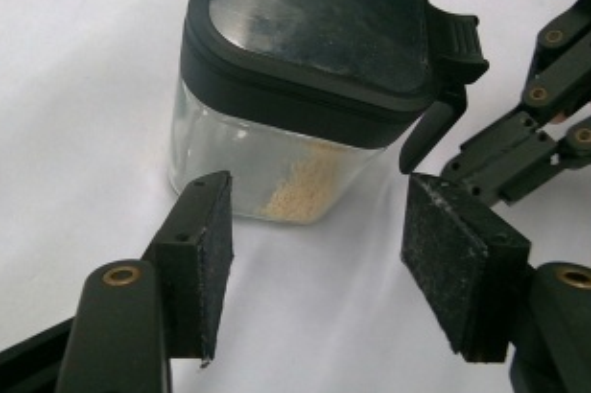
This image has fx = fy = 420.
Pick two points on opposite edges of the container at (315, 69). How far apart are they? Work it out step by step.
True size: about 7.8 cm
Opposite edges: (177, 96), (438, 96)
Size in the image = 438 - 177 = 261 px
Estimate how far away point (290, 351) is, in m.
0.162
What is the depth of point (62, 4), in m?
0.205
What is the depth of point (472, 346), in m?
0.080
